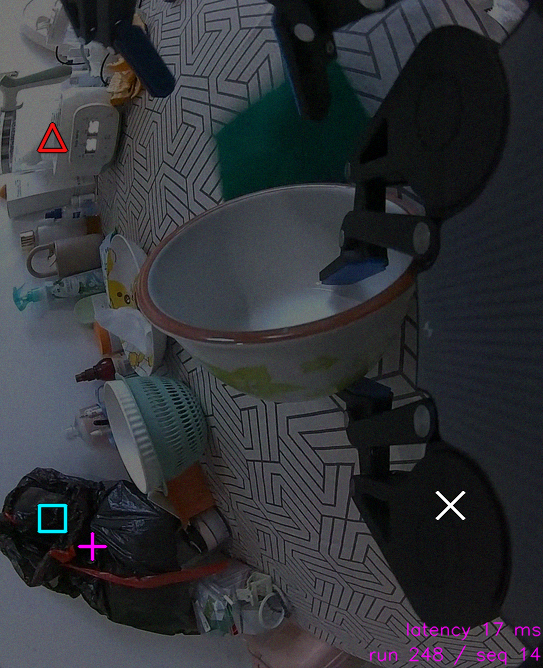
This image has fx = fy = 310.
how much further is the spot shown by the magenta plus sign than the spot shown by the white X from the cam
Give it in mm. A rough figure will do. 306 mm
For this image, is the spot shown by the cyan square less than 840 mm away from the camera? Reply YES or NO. YES
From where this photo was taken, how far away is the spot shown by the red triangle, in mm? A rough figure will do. 431 mm
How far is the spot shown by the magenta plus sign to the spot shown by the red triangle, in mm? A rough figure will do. 747 mm
